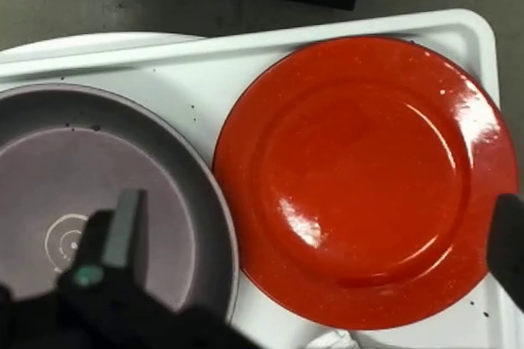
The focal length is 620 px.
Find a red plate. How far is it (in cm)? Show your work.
Location: (359, 175)
Edge pixels: (328, 40), (412, 323)
Apparent span = √((412 − 328)² + (323 − 40)²) = 295 px
Real span ≈ 25.3 cm
Depth = focal length × real span / apparent span = 620 × 25.3 / 295 = 53.2 cm
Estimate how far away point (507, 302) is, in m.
0.53
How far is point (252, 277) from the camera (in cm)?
55.6
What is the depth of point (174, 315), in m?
0.10
